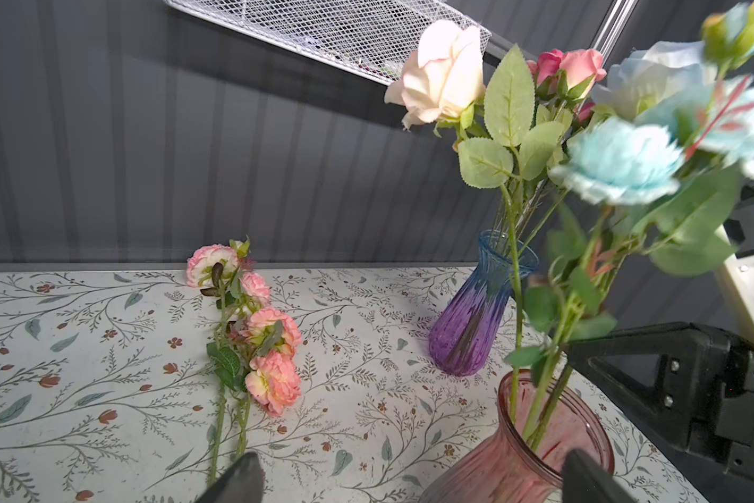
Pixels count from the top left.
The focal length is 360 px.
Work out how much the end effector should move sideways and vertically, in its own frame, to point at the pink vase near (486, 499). right: 2.5 inches and down: 8.2 inches
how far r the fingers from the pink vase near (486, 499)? 9.9 inches
